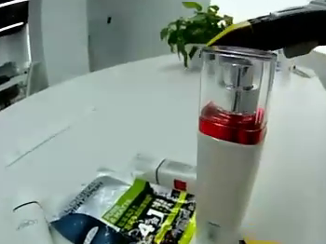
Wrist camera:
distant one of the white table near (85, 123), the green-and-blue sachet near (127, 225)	the white table
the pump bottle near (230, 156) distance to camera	11 centimeters
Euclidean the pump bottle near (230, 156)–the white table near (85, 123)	39 centimeters
